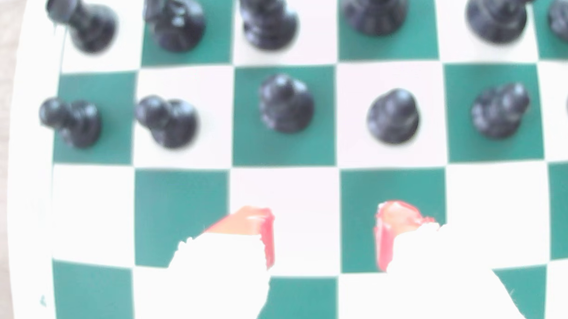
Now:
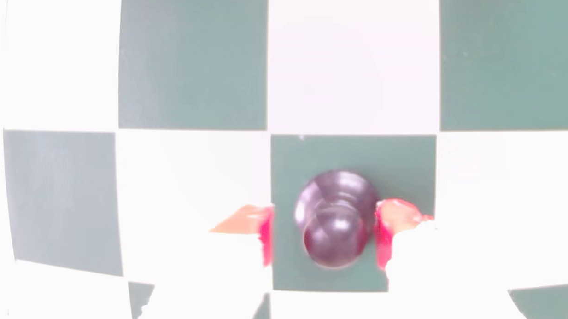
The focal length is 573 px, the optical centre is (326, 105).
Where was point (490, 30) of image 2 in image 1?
[374, 208]
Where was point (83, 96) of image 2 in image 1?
[111, 243]
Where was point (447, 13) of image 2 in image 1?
[344, 198]
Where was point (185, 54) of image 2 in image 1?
[178, 222]
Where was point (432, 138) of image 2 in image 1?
[335, 278]
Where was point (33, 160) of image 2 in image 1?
[75, 281]
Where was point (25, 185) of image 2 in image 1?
[69, 297]
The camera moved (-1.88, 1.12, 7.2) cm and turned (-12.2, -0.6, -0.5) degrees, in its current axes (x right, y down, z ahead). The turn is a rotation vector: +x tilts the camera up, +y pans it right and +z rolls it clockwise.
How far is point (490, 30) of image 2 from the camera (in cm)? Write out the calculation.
In image 1: (374, 208)
Lens distortion: too large to triangulate
Depth by eye ≈ 12.4 cm
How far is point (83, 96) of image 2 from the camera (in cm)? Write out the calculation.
In image 1: (111, 243)
Lens distortion: too large to triangulate
Depth by eye ≈ 13.0 cm
